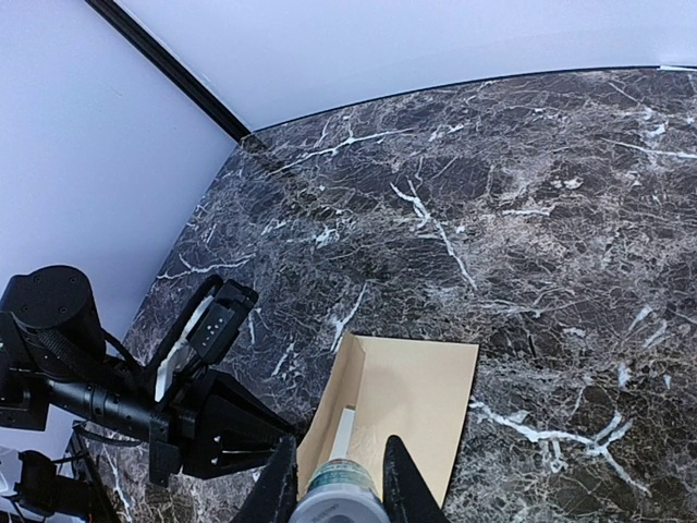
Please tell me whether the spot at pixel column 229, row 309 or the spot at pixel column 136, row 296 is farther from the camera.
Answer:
The spot at pixel column 136, row 296
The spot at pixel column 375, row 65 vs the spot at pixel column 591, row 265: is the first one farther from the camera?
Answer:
Yep
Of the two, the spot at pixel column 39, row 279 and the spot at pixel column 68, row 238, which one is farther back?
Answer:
The spot at pixel column 68, row 238
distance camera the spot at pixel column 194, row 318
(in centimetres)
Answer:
21.9 cm
